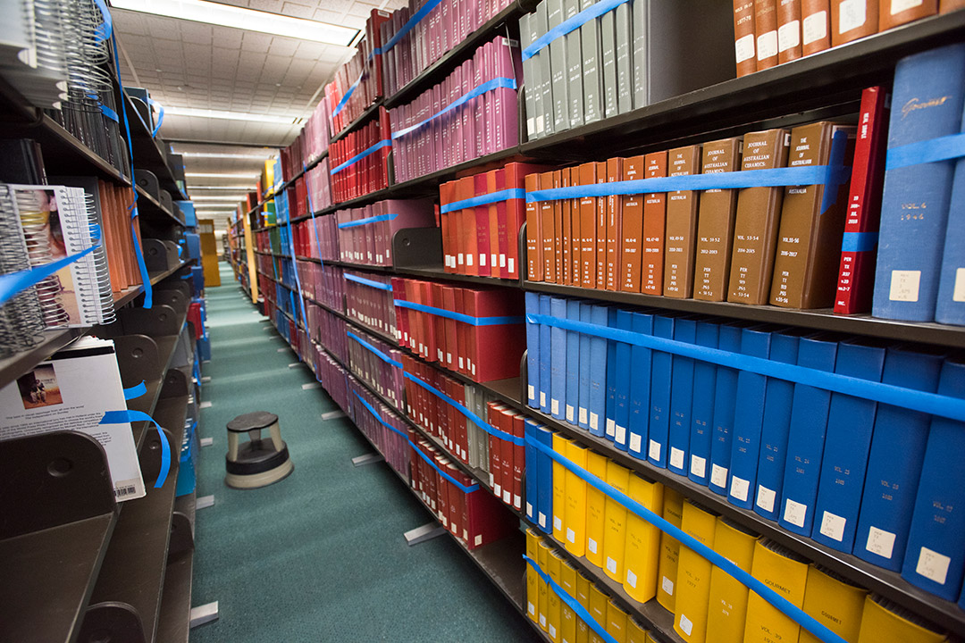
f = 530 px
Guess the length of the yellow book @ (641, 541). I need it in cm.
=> The estimate for the length of the yellow book @ (641, 541) is 27.4 centimeters.
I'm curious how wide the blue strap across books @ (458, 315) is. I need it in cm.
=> A gripper closing on the blue strap across books @ (458, 315) needs an opening of about 2.8 centimeters.
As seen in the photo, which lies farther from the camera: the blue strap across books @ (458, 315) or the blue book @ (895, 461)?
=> Looking at the blue strap across books @ (458, 315) and the blue book @ (895, 461), the one further back is the blue strap across books.
